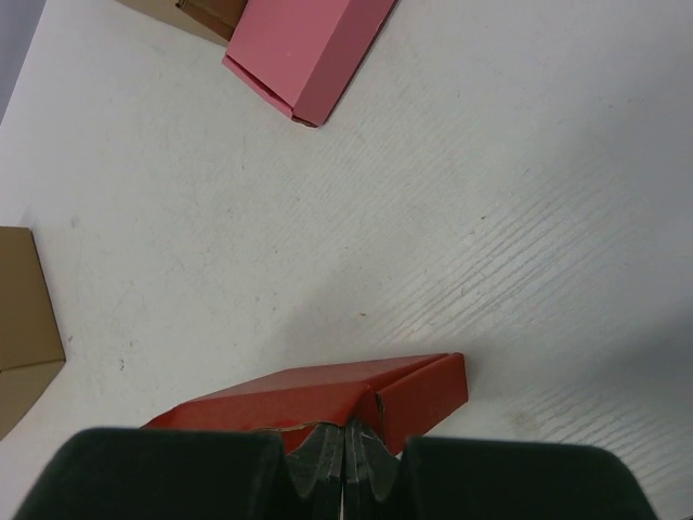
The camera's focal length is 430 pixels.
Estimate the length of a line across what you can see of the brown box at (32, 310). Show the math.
Actual size ≈ 20.5 cm
Endpoints: (32, 235), (32, 405)
Apparent size = 405 - 235 = 170 px
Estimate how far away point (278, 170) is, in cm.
27.2
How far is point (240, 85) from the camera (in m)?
0.29
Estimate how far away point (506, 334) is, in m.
0.19
